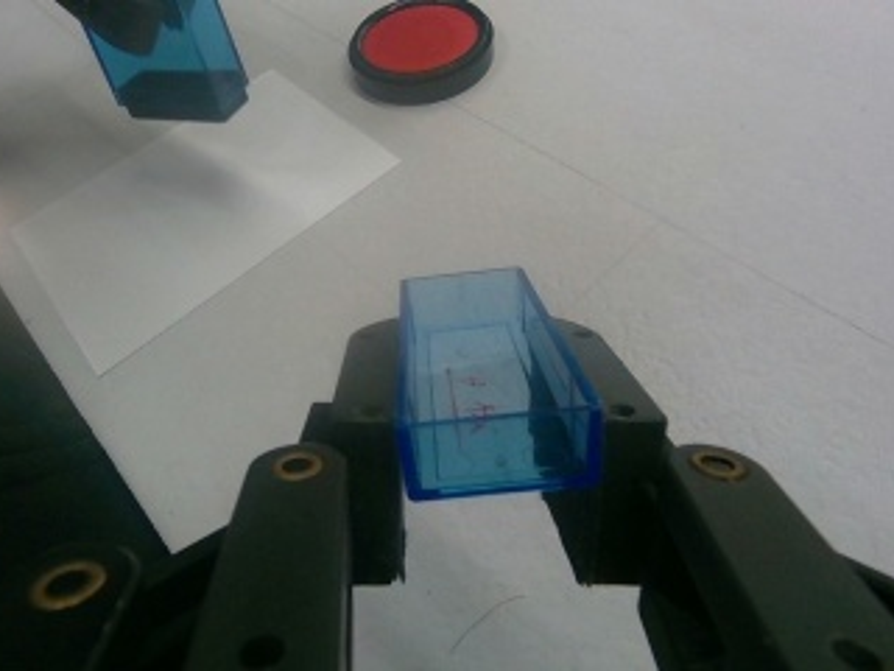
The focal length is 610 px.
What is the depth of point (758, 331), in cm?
19.3
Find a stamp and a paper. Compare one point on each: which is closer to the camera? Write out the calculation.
Stamp: at (166, 54), depth: about 21.3 cm
Paper: at (202, 197), depth: about 26.7 cm
Compare the depths: 21.3 < 26.7
Answer: stamp
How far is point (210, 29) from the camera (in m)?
0.21
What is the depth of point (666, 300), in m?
0.20
